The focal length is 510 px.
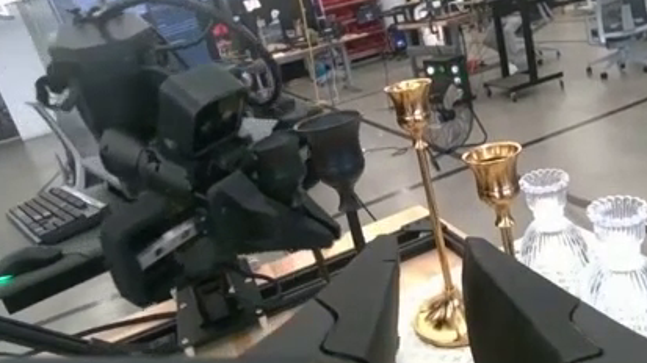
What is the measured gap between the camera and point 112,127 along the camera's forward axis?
38.2 centimetres

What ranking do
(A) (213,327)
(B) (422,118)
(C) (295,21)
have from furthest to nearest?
(C) (295,21)
(A) (213,327)
(B) (422,118)

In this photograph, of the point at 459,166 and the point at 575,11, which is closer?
the point at 459,166

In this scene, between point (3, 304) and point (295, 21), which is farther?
point (295, 21)

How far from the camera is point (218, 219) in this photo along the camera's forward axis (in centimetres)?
32.8

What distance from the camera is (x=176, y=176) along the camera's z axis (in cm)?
34.2

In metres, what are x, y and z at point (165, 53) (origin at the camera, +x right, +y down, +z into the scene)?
(-0.112, -0.092, 0.377)

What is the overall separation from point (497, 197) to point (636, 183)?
279.6cm

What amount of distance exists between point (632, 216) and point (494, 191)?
0.352 feet

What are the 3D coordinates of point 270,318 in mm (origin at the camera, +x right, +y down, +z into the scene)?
(-74, 199, 757)

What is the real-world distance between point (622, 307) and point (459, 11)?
5.031 m

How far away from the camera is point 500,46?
474.0cm

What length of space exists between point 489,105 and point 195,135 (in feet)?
15.220

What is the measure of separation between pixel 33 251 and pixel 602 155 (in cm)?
301.2

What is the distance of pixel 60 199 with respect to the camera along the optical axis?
4.458ft

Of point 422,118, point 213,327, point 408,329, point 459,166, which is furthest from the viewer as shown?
point 459,166

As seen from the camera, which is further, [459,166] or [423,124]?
[459,166]

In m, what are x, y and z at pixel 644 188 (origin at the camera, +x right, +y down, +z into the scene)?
(1.690, 0.038, 2.491)

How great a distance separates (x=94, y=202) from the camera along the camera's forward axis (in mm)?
1245

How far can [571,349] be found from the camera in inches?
2.27

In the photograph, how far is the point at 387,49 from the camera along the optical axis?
543.4 cm

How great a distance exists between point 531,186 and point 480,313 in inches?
12.92

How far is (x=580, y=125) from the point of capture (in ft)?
11.561
